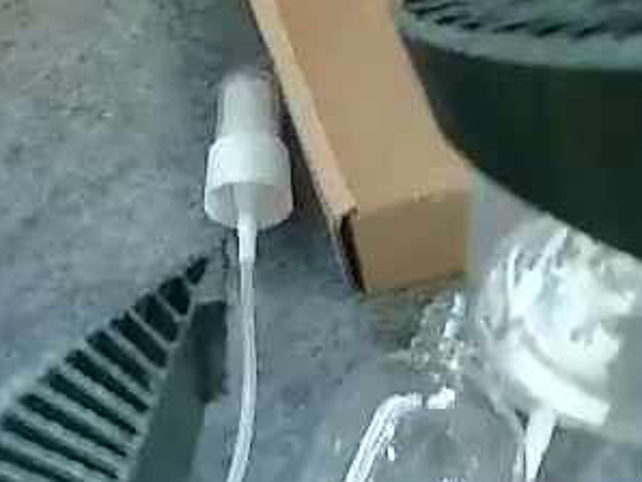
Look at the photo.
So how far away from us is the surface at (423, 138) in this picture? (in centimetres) Along the camera's viewing axis, the surface at (423, 138) is 26.6 centimeters out.
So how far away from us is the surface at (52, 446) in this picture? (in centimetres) Along the camera's viewing axis, the surface at (52, 446) is 9.6 centimeters out.
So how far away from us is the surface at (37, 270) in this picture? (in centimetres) Along the camera's viewing axis, the surface at (37, 270) is 25.9 centimeters out.
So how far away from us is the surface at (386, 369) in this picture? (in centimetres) Along the camera's viewing axis, the surface at (386, 369) is 23.5 centimeters out.
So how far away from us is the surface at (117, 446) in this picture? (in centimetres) Along the camera's viewing axis, the surface at (117, 446) is 9.8 centimeters out.
